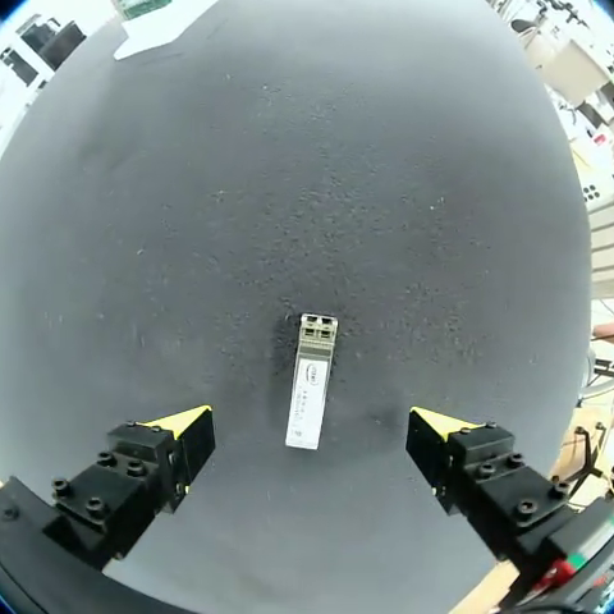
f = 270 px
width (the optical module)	0.5 inches
